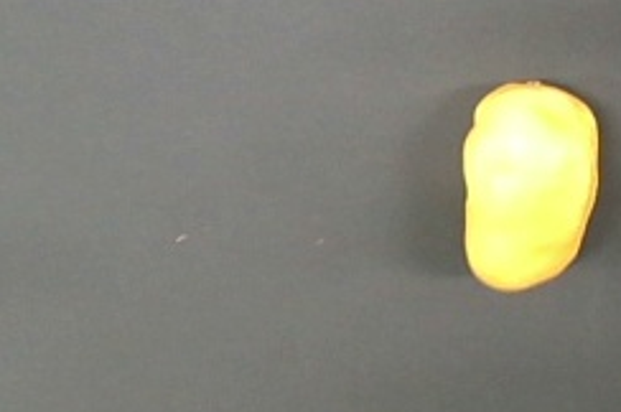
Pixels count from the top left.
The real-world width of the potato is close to 5.7 cm.
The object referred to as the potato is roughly 9.0 cm long.
